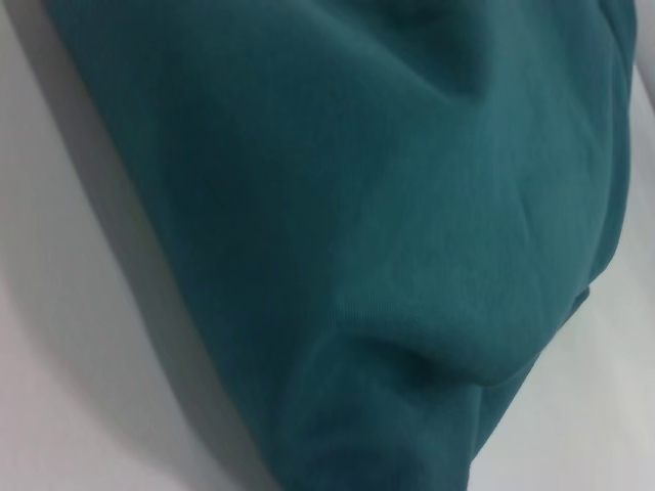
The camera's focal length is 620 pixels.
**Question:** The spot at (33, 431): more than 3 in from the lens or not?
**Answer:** yes

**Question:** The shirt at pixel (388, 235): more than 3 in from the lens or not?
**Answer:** yes

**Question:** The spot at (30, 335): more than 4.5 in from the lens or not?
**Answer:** yes

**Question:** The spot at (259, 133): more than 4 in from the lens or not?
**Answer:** yes

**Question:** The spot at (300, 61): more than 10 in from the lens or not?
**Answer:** no

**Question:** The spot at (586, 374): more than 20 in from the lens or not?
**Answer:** no

